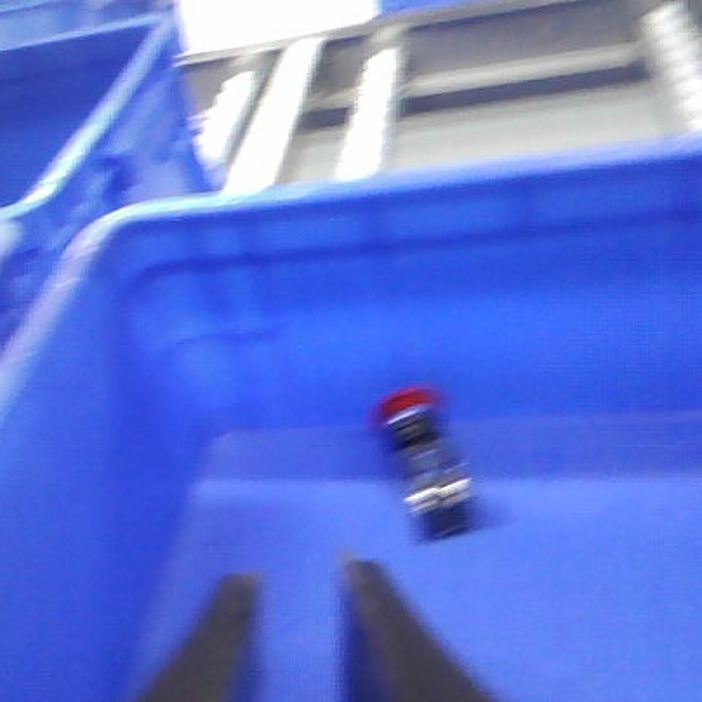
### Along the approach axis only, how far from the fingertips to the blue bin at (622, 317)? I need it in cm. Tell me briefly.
Approx. 31.6 cm.

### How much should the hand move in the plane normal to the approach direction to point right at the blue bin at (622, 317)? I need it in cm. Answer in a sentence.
Aligning the claw with the blue bin at (622, 317) in gripper coordinates takes 16.3 cm to the right and 4.1 cm down.

